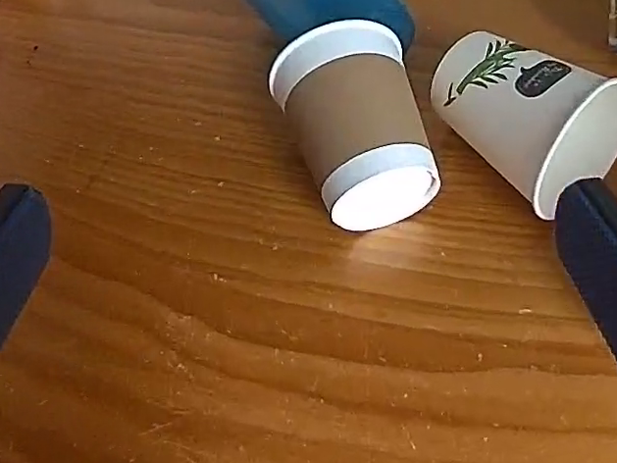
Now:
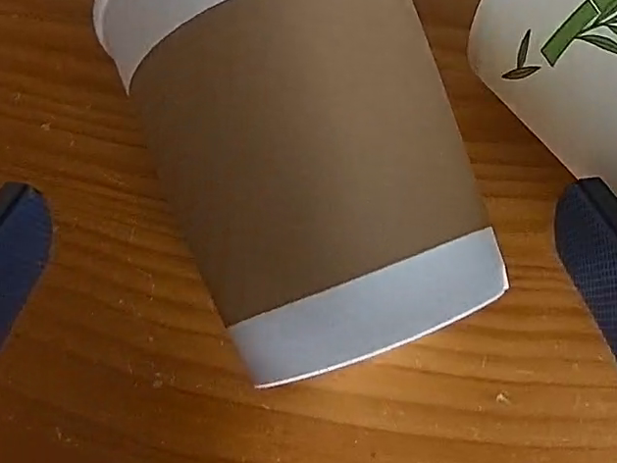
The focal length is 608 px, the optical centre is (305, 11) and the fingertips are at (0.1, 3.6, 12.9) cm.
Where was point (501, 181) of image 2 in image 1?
[453, 164]
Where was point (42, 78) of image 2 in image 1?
[213, 116]
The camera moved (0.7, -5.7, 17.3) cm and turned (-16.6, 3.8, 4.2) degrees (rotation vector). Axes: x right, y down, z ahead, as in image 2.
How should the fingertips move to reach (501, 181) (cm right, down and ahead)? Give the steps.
Match in image 1: (453, 164)
Lens distortion: large, but it mostly cancels out here
Corrected for the turn = (453, 164) rotated by (16.6, -3.8, -4.2) degrees = (411, -25)
Parallax in y = -25 − 181 = -206 px
Pixels from centre = -25 − 11 = -36 px
Depth = (focal length × move down − pixels from centre × move ahead) ÷ parallax = (608 × (-5.7) − (-36) × 17.3) ÷ (-206) = (-3465.6 − (-622.8)) ÷ (-206) = -2842.8 ÷ (-206) = 13.8 cm
Right of the camera ≈ 4.7 cm
Down from the camera ≈ 4.1 cm
From the fingertips = (right, down, depth) − fingertips = (4.7, 4.1, 13.8) − (0.1, 3.6, 12.9) = (4.6, 0.5, 0.9) cm
If I closed now, would that point be between the fingertips? maybe
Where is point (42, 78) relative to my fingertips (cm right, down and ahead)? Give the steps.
Match in image 1: (213, 116)
Lens distortion: too large to triangulate
Depth by eye ≈ 17.9 cm
Right of the camera ≈ -8.3 cm
Down from the camera ≈ 2.1 cm
From the fingertips = (right, down, depth) − fingertips = (-8.3, 2.1, 17.9) − (0.1, 3.6, 12.9) = (-8.4, -1.5, 5.0) cm
If I closed now, would that point be between the fingertips? no
